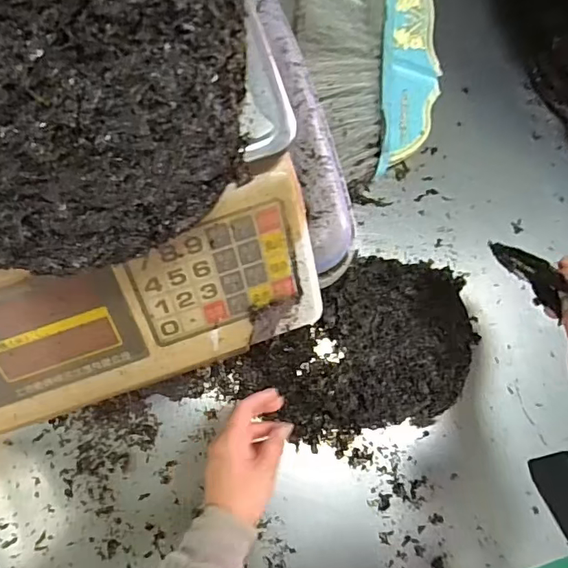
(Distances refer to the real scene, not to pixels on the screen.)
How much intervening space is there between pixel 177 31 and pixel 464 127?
452mm

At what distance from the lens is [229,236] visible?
12.98 inches

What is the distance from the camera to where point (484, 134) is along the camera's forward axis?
634 mm

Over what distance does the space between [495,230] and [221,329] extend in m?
0.392

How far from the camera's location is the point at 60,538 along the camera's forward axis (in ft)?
1.555

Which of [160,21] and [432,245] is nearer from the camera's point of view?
[160,21]

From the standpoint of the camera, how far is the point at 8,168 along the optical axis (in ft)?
0.785

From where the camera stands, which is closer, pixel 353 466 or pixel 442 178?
pixel 353 466

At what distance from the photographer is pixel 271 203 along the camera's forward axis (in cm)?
33.1

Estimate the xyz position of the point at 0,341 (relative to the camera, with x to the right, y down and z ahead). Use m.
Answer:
(-0.189, 0.039, 0.310)

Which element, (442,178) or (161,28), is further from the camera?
(442,178)

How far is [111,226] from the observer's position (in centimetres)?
23.7

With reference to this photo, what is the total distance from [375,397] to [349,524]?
144mm

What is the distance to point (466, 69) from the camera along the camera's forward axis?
2.121 ft

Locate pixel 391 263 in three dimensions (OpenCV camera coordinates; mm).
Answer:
(116, -16, 568)

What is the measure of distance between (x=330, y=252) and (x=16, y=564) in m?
0.456

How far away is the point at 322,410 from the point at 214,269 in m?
0.254

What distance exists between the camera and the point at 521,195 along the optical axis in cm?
61.8

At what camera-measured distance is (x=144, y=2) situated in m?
0.265

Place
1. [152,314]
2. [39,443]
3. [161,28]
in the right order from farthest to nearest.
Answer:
[39,443]
[152,314]
[161,28]

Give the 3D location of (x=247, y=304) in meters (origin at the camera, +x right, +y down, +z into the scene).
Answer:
(-0.027, 0.017, 0.350)

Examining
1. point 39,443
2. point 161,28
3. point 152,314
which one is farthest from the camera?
point 39,443

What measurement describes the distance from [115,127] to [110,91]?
18 mm
